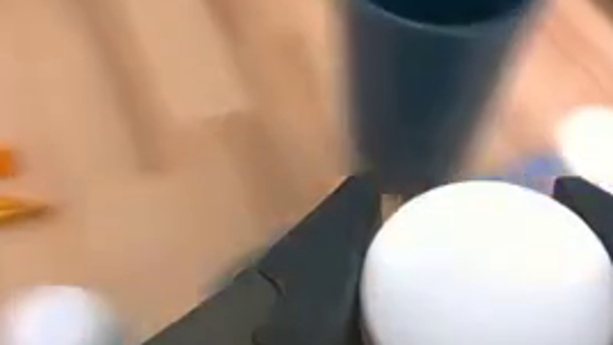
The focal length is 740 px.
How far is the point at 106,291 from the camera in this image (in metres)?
0.331

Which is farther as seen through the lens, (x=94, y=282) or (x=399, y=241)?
(x=94, y=282)

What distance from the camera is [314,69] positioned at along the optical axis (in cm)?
41.4

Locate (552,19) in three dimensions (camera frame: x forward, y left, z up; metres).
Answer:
(0.447, -0.155, 0.096)

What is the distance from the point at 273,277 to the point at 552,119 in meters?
0.352

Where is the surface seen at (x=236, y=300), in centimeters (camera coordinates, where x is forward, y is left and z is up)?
(7.0, 0.6, -1.2)

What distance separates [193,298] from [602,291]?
0.881 ft

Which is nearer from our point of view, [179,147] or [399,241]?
[399,241]

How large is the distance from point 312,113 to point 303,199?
2.22 inches

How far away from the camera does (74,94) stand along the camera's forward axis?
40.1cm

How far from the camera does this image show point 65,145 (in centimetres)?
38.1

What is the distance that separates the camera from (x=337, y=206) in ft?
0.302

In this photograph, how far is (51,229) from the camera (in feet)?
1.151

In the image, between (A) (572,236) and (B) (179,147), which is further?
(B) (179,147)

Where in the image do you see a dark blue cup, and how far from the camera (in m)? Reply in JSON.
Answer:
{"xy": [440, 44], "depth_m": 0.261}

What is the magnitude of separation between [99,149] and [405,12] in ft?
0.538

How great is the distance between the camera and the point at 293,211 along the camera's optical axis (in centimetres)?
35.6

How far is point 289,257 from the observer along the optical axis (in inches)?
3.11
